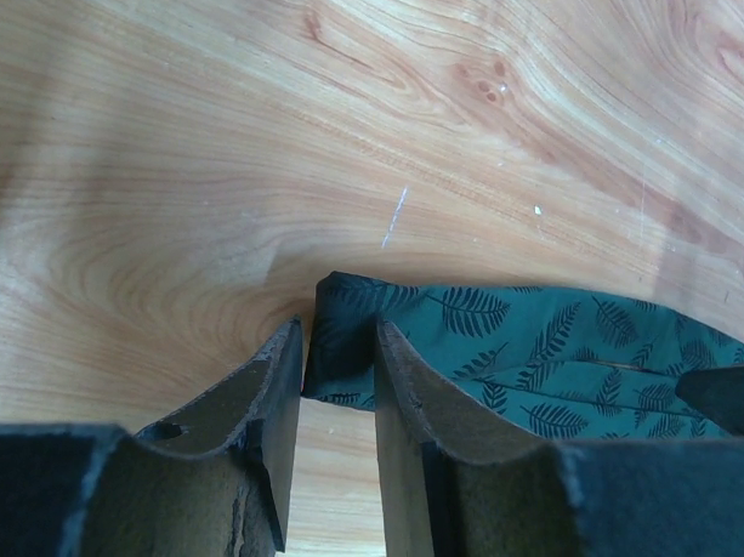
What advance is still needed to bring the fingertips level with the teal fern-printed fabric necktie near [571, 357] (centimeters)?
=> ~3.2 cm
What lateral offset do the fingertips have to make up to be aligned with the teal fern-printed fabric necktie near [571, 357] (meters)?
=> right by 0.099 m
